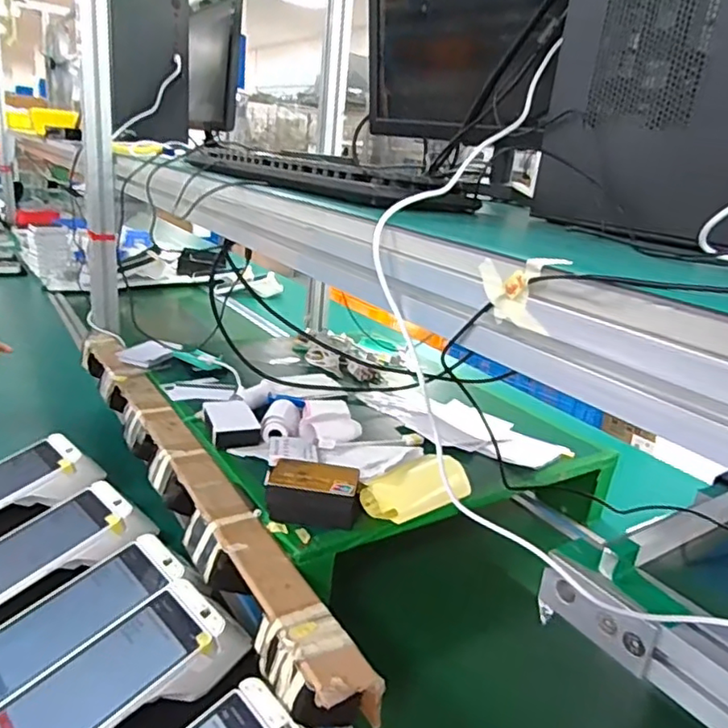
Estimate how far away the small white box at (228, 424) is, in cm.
74.7
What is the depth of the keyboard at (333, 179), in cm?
64.3
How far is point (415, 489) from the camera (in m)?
0.64
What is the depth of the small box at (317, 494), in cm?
61.3
